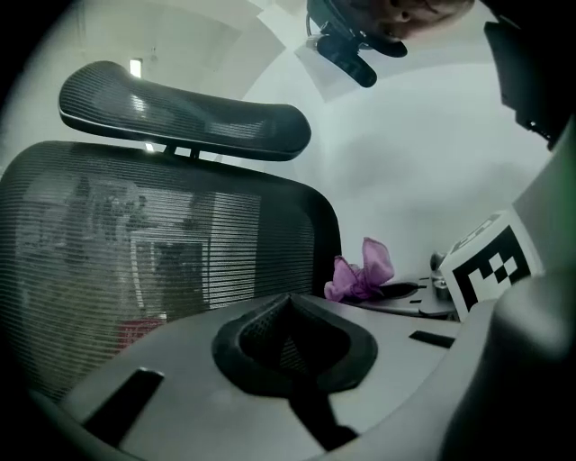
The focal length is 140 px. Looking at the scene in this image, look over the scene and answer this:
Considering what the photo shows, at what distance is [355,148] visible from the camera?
0.310 m

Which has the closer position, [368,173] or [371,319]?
[371,319]

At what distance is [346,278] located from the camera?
0.467ft

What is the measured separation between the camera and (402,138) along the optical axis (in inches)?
9.25

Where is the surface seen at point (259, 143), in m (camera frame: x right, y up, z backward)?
(-0.043, 0.124, -0.173)

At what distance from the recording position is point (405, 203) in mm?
241

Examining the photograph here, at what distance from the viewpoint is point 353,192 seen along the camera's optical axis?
312mm

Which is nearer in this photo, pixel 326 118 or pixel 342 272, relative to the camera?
pixel 342 272

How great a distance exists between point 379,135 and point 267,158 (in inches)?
12.19

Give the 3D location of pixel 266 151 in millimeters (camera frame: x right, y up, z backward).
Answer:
(-33, 113, -178)

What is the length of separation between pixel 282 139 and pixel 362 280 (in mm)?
223

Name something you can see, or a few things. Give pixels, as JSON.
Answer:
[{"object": "headrest", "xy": [184, 112]}]

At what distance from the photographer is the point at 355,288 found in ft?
0.439

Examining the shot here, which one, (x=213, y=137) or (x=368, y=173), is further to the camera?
(x=368, y=173)

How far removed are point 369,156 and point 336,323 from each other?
0.372 m

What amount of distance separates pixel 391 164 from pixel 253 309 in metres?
0.380

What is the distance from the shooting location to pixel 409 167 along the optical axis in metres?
0.233

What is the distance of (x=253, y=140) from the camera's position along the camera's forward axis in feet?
0.555
